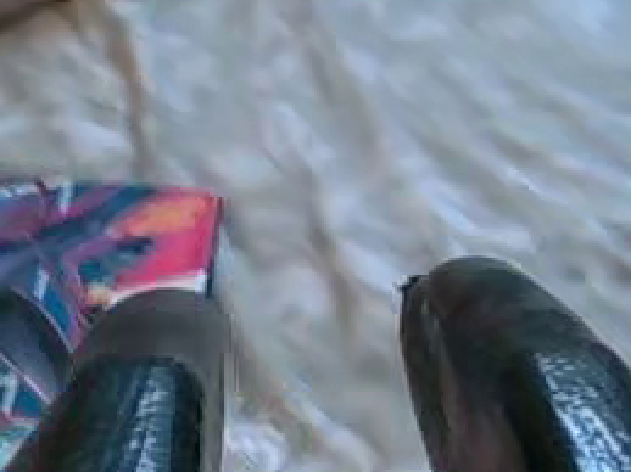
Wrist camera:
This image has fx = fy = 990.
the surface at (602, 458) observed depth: 6 centimeters
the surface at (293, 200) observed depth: 48 centimeters
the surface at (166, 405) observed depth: 7 centimeters
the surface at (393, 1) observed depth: 60 centimeters
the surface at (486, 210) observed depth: 49 centimeters
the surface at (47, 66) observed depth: 54 centimeters
